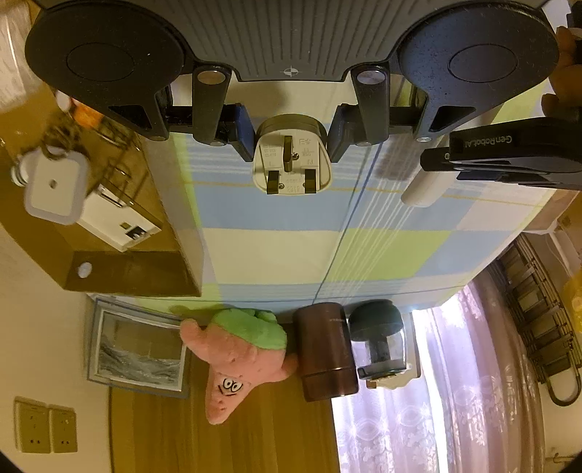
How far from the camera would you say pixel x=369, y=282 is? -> 47.5cm.
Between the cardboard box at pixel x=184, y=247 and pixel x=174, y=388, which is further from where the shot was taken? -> Pixel x=174, y=388.
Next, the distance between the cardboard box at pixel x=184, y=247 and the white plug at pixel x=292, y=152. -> 15.1cm.
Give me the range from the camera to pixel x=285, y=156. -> 12.4cm.
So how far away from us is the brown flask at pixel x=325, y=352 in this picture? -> 47.4cm.
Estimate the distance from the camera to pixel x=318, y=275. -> 42.9cm.
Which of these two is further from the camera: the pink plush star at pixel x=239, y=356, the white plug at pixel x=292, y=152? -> The pink plush star.
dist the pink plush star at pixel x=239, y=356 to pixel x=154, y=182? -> 37.5cm.
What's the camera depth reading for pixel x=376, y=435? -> 105.4cm.
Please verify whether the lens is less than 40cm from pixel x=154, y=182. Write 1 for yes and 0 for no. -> 1
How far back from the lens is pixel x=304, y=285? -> 45.6cm.
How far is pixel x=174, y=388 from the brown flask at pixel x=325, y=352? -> 32.4cm.
